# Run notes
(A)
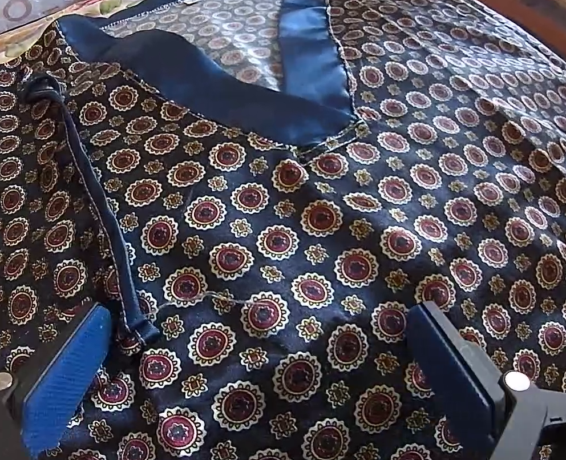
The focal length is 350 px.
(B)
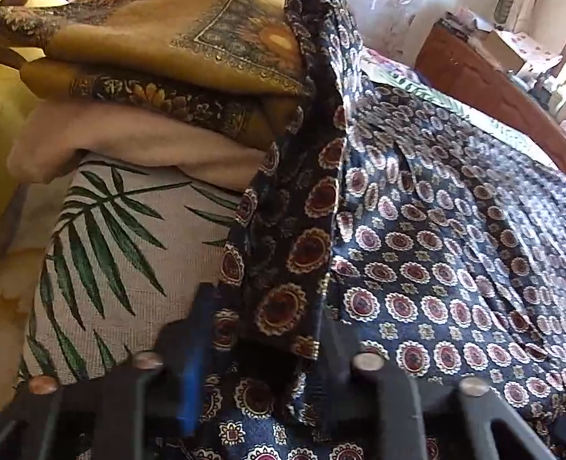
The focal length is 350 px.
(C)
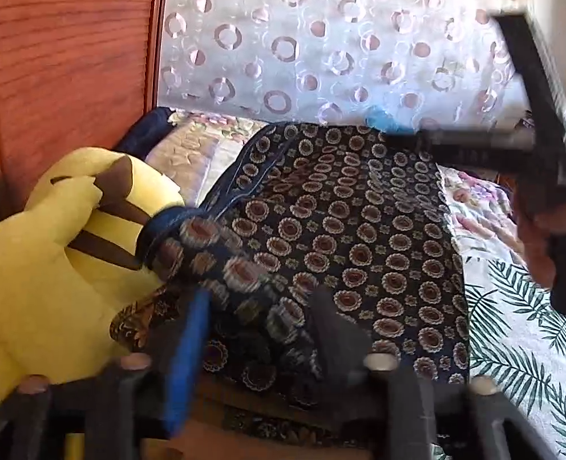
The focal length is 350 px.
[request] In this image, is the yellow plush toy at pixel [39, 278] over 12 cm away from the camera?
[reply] Yes
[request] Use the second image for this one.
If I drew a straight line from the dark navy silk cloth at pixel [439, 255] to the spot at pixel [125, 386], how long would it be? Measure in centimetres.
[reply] 16.7
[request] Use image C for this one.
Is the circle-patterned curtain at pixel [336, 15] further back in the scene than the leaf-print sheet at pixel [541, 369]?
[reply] Yes
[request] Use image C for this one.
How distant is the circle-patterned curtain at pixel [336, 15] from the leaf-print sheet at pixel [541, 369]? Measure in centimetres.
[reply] 178.9
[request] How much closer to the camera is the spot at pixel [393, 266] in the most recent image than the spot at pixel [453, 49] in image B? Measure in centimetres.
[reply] 150.7
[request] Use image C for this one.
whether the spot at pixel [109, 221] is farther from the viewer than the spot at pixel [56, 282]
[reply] Yes
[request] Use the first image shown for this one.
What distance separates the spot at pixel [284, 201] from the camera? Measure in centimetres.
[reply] 13.4
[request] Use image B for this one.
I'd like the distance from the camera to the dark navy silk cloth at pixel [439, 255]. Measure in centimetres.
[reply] 18.1
